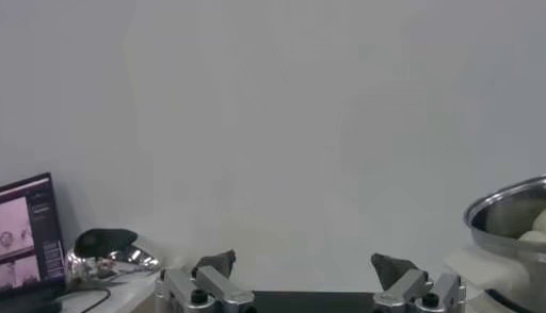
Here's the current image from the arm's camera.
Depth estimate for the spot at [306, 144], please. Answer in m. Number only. 0.689
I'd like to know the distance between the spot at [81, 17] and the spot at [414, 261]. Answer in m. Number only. 0.834
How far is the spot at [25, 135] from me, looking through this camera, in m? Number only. 0.771
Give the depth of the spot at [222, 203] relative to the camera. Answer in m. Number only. 0.718
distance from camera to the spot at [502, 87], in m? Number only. 0.627
